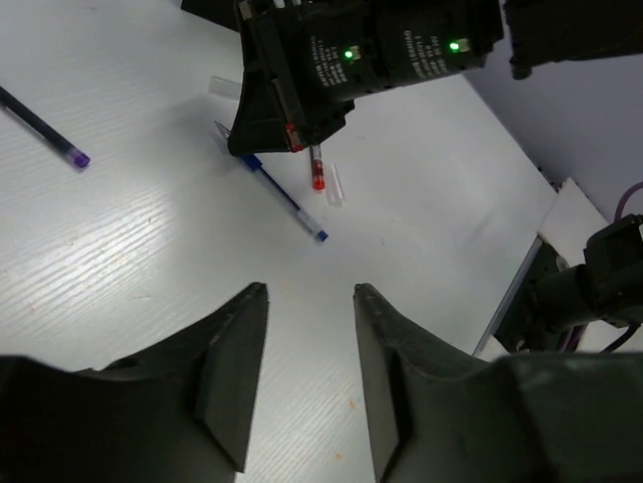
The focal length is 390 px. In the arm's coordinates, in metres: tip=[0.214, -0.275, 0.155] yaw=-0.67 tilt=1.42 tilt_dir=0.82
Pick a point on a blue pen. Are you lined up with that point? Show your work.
Blue pen: pixel (251, 160)
Spot straight below the gripper: (214, 365)
Error right in the image ≈ 0.007 m
Error up in the image ≈ 0.167 m
Image right, in the arm's axes = (cos(yaw), sin(yaw)) = (cos(-0.67), sin(-0.67)) = (0.784, -0.621)
Image up, in the arm's axes = (-sin(yaw), cos(yaw)) = (0.621, 0.784)
Move = error right * image right + error up * image up = 0.007 * (0.784, -0.621) + 0.167 * (0.621, 0.784) = (0.109, 0.127) m
Goal = tip + move = (0.214, -0.275) + (0.109, 0.127) = (0.323, -0.148) m
Length of the move = sqrt(0.109^2 + 0.127^2) = 0.167 m
Lined up (within 0.02 m)? 0.167 >= 0.02, so no
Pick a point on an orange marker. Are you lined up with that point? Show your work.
Orange marker: pixel (315, 171)
Spot straight below the gripper: (214, 365)
Error right in the image ≈ 0.068 m
Error up in the image ≈ 0.181 m
Image right, in the arm's axes = (cos(yaw), sin(yaw)) = (cos(-0.67), sin(-0.67)) = (0.784, -0.621)
Image up, in the arm's axes = (-sin(yaw), cos(yaw)) = (0.621, 0.784)
Move = error right * image right + error up * image up = 0.068 * (0.784, -0.621) + 0.181 * (0.621, 0.784) = (0.166, 0.100) m
Goal = tip + move = (0.214, -0.275) + (0.166, 0.100) = (0.380, -0.175) m
Length of the move = sqrt(0.166^2 + 0.100^2) = 0.194 m
Lined up (within 0.02 m)? 0.194 >= 0.02, so no
